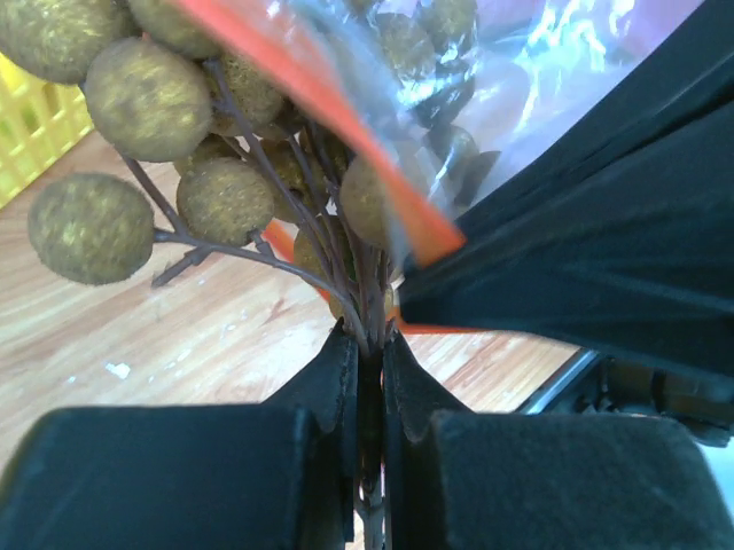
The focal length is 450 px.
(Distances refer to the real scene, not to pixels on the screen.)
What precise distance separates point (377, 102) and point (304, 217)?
3.2 cm

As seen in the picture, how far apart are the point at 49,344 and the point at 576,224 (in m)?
0.333

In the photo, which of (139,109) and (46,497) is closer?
(46,497)

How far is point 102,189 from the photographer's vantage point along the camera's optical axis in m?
0.080

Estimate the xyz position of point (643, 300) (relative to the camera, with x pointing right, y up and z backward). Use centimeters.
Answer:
(5.3, -0.4, -8.7)

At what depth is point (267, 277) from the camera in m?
0.351

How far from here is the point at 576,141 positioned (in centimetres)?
7.6

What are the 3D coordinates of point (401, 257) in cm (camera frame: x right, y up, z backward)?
(0.6, 0.5, -9.7)

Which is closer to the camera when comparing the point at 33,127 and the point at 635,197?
the point at 635,197

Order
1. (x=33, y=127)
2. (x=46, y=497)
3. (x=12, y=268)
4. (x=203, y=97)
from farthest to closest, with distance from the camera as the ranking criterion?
1. (x=12, y=268)
2. (x=33, y=127)
3. (x=203, y=97)
4. (x=46, y=497)

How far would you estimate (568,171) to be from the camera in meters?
0.075

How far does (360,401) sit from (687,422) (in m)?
0.387

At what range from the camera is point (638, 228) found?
0.220 ft

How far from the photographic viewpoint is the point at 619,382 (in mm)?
440

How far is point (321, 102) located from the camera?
0.077 m

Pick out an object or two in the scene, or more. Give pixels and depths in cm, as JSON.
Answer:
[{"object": "grapes", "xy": [149, 97], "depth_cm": 7.9}]

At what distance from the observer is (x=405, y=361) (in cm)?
10.8

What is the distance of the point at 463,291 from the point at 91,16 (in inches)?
3.36
